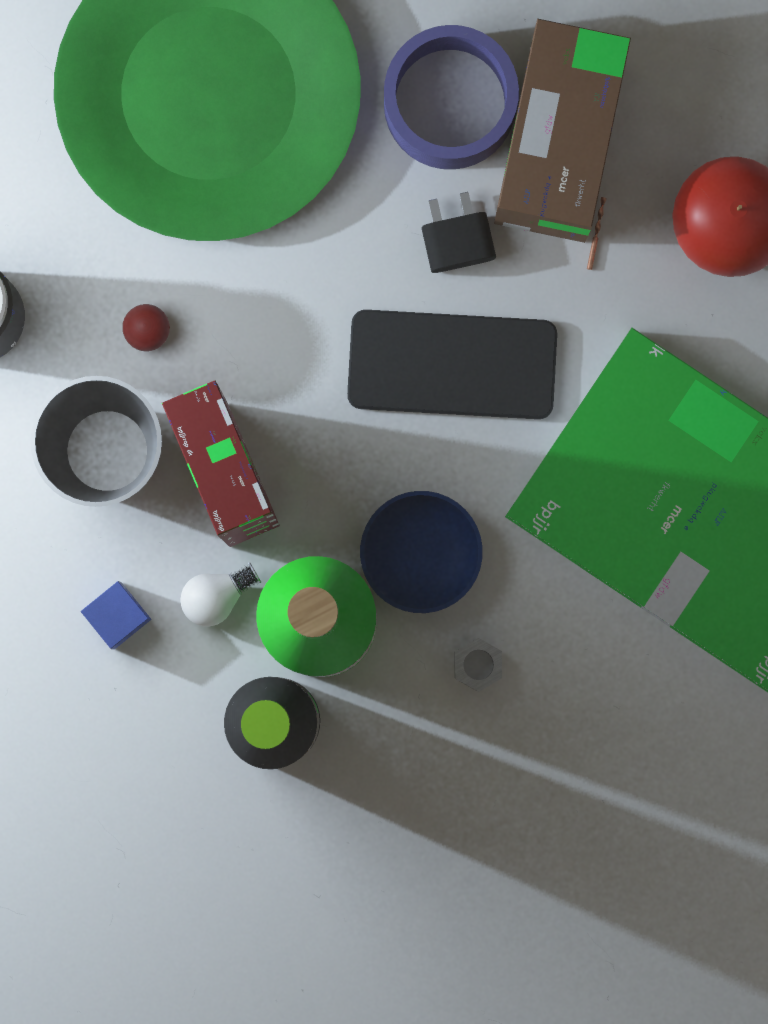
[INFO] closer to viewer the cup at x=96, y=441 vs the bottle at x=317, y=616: The bottle
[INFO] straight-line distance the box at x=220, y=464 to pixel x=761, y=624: 0.4 m
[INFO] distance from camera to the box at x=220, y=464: 2.1 m
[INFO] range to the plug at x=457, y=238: 2.3 m
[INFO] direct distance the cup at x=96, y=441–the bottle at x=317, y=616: 0.4 m
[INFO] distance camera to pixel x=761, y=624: 2.3 m
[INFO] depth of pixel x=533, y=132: 2.2 m
